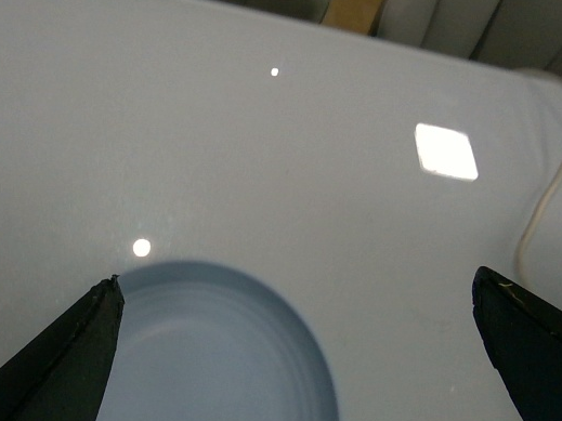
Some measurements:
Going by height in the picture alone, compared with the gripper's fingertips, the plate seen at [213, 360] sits lower.
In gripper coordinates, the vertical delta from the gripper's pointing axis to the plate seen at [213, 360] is 19.1 cm down.
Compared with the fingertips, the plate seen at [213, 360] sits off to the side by 3.1 cm to the left.
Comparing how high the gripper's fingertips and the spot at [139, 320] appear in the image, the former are higher.
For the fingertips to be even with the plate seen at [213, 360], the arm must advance 12.2 cm.
